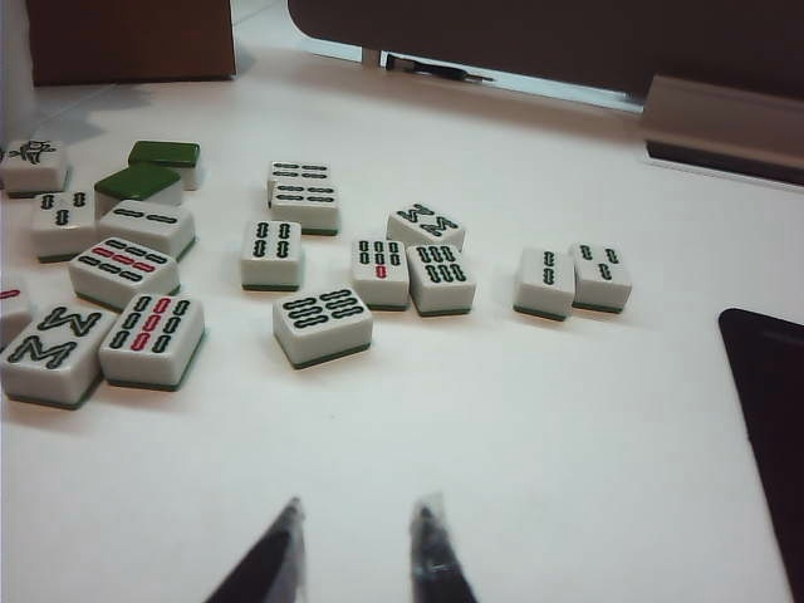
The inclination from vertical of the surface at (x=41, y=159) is 86°.
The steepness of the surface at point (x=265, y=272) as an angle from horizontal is 85°.
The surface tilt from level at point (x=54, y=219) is 2°.
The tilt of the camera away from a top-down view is 53°.
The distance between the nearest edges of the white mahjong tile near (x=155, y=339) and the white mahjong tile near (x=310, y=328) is 0.033 metres.
